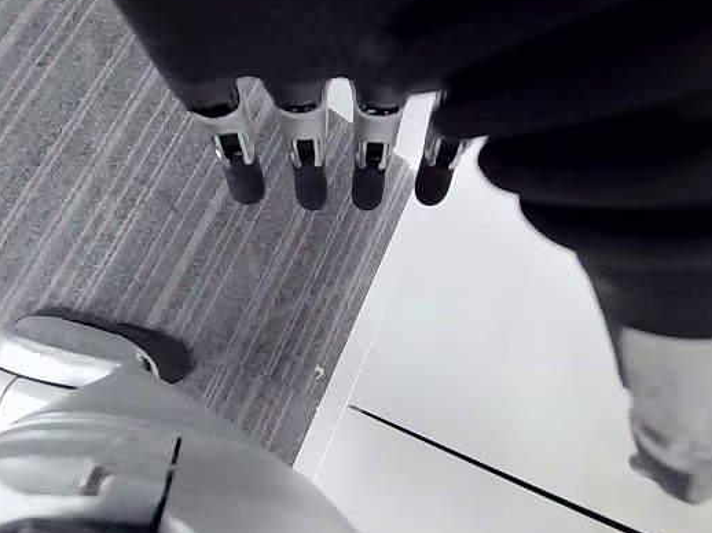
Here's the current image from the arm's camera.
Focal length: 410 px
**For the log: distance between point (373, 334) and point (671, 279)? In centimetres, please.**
roughly 53 cm

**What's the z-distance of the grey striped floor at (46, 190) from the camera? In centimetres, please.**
roughly 56 cm

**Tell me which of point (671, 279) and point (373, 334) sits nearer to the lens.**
point (671, 279)

